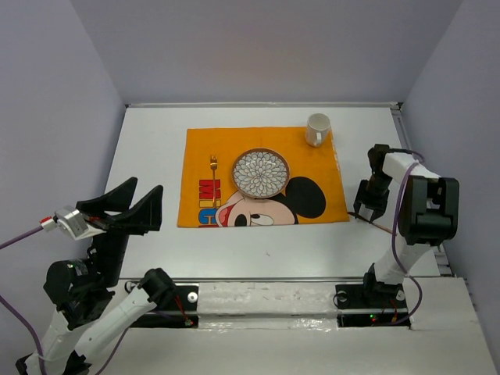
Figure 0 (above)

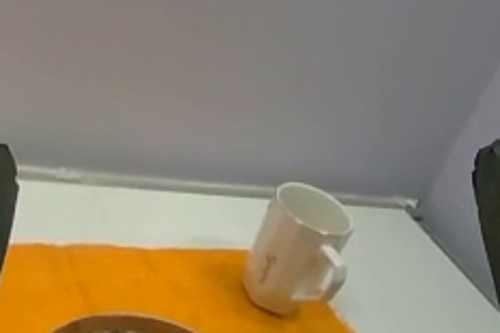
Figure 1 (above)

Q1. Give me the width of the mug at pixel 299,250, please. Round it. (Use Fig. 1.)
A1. 9 centimeters.

